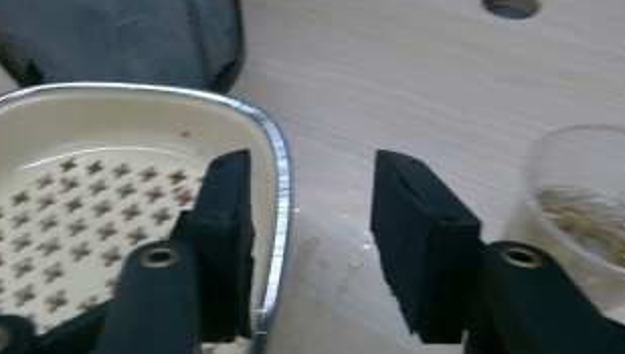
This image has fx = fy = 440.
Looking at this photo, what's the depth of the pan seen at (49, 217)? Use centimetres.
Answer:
about 17 cm
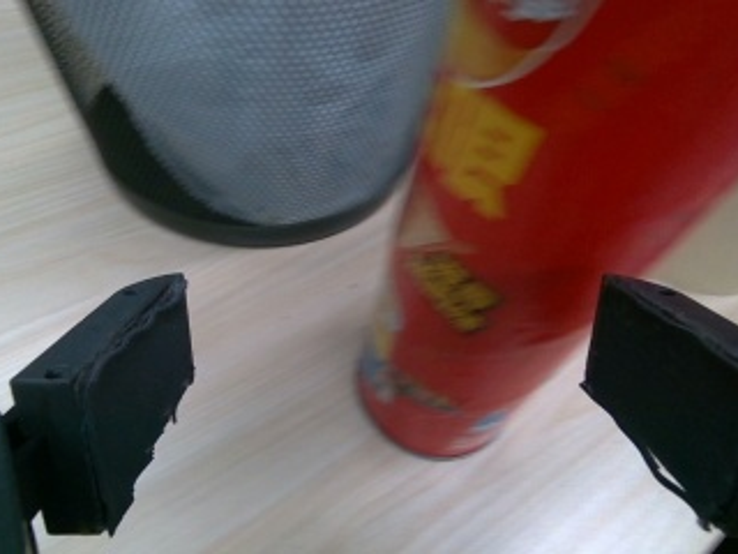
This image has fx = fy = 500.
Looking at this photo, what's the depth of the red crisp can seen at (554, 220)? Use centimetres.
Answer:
about 10 cm
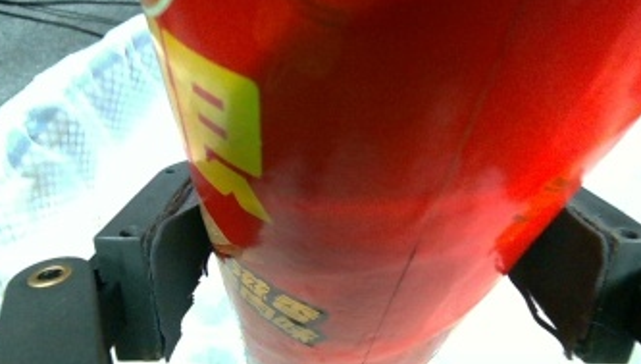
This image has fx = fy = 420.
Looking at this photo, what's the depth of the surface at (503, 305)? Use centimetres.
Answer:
about 39 cm
